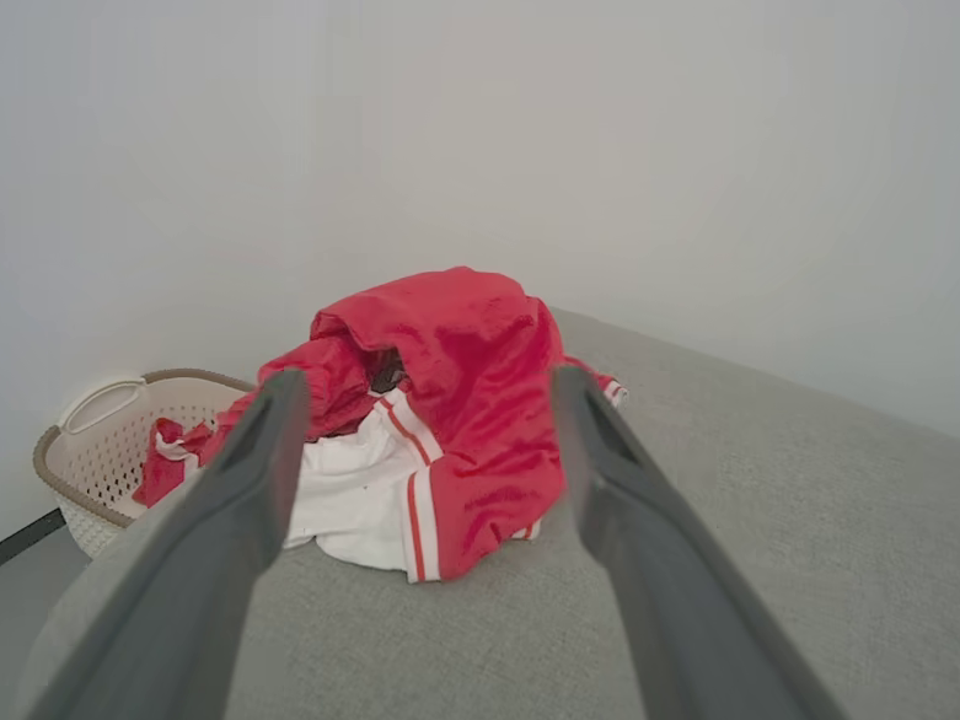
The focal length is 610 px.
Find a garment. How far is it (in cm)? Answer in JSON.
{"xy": [466, 482], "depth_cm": 29.8}
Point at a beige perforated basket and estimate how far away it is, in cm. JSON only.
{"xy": [89, 457], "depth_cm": 68.5}
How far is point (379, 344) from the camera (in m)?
0.33
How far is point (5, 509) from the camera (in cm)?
62.7
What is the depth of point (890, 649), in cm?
25.9
